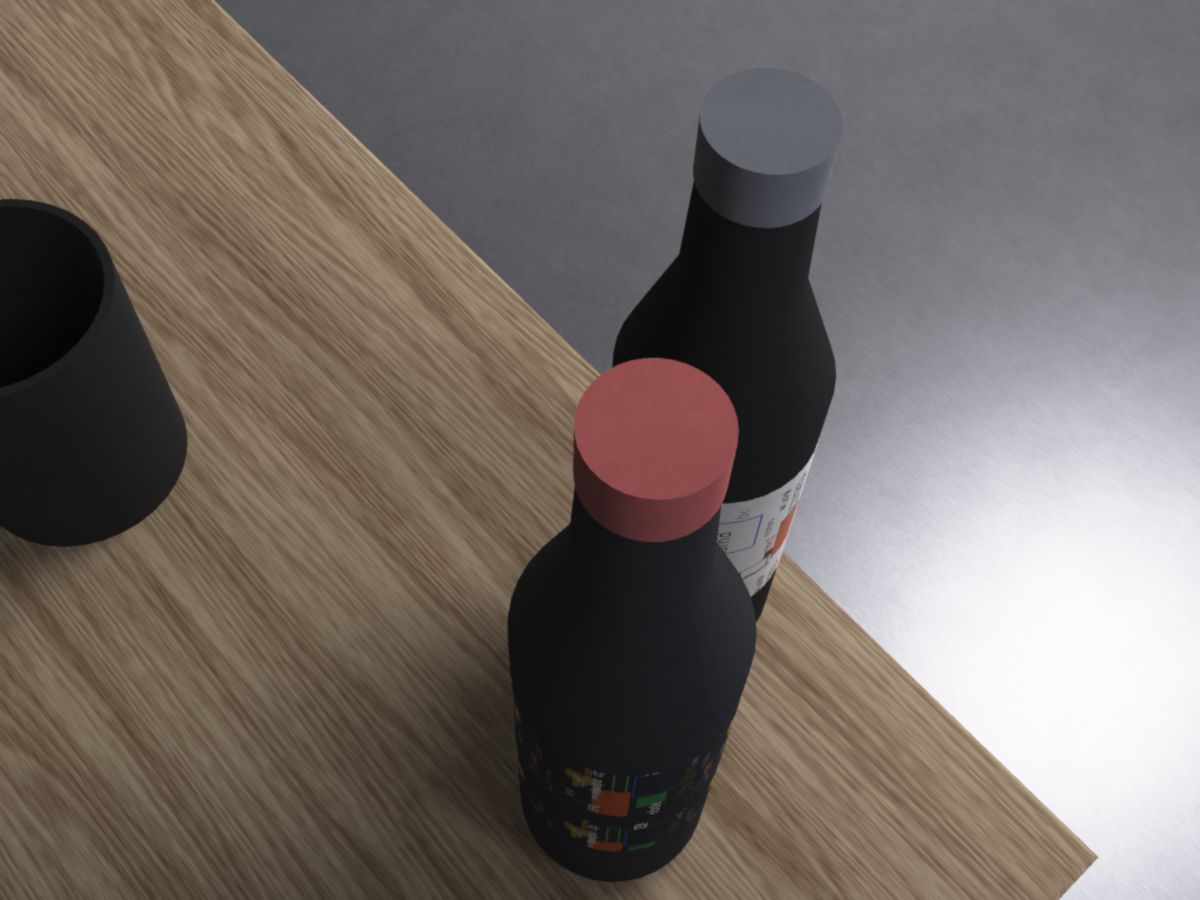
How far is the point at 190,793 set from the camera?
0.447 m

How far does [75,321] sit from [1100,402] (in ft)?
3.713

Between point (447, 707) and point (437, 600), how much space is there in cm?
3.9

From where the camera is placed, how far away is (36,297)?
1.581 feet

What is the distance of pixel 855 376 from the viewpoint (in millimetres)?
1398

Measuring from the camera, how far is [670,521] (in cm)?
25.1

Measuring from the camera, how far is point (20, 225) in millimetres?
449

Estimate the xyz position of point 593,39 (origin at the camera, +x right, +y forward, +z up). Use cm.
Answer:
(-0.8, 162.4, 48.3)

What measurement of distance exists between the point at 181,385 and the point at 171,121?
0.444 feet

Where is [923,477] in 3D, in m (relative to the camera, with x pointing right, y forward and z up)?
(0.315, 1.341, -0.027)

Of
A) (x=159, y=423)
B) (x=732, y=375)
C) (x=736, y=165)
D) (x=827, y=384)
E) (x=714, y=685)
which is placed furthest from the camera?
(x=159, y=423)

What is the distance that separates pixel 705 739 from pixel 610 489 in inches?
4.27

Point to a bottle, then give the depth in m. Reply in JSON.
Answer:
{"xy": [632, 628], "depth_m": 0.291}

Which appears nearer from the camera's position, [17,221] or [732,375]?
[732,375]

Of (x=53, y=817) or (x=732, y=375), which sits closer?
(x=732, y=375)

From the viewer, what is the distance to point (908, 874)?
0.440 meters

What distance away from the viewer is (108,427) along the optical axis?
1.463 ft

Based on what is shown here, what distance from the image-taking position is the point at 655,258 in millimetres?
1466
